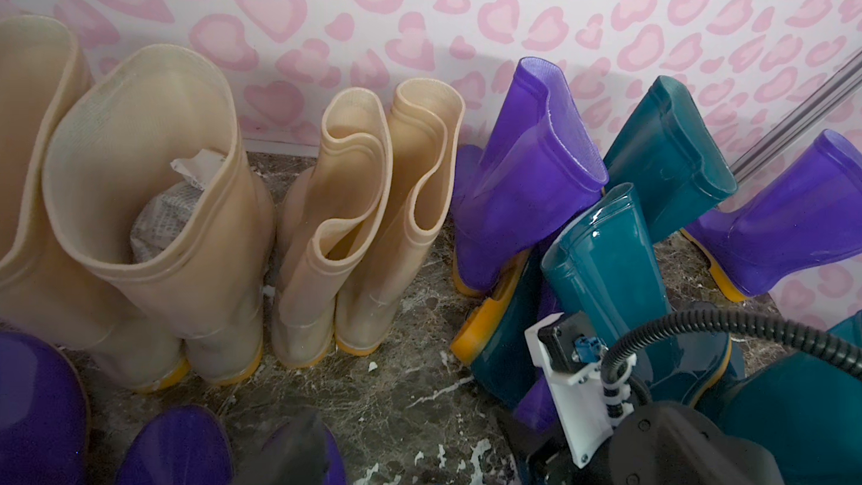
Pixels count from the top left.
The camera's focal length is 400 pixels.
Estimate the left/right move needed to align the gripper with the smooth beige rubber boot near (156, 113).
Close to 227 mm to the left.
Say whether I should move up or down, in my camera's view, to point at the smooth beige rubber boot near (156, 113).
Shift up, then it points at the smooth beige rubber boot near (156, 113).
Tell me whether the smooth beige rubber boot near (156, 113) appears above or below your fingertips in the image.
The smooth beige rubber boot near (156, 113) appears above the fingertips in the image.
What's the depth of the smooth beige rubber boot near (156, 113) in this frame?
Somewhere near 271 mm.
